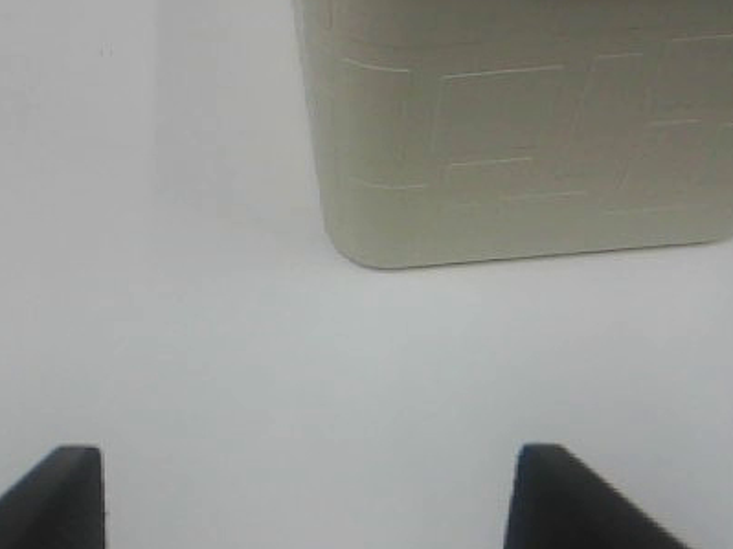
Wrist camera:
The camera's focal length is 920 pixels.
[request] What's the 3D distance the point at x=722, y=393 to the point at x=544, y=276 (mm)? No need to be exact. Return JSON.
[reply] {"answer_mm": 98}
[request] Depth-wise, which is further back, the beige bin at x=563, y=105 or the point at x=26, y=300? Return JSON.
[reply] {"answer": "point at x=26, y=300"}
[request] Given 1000 millimeters, is the point at x=511, y=362 nearer the camera than that? Return JSON.
[reply] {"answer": true}
[request] What distance is the point at x=563, y=195 from the camera at (mm)? No need to be exact. Return JSON.
[reply] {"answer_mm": 433}
[request] Estimate how far from the lens the point at x=544, y=276 is. [mm] No need to be exact. Return JSON.
[reply] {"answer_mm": 473}
[request] camera to the point at x=337, y=535 distance pls
[mm] No need to be exact. Return JSON.
[reply] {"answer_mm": 381}
[request] checking depth order, the point at x=65, y=492 or the point at x=722, y=393 nearer the camera? Return JSON.
[reply] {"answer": "point at x=65, y=492"}
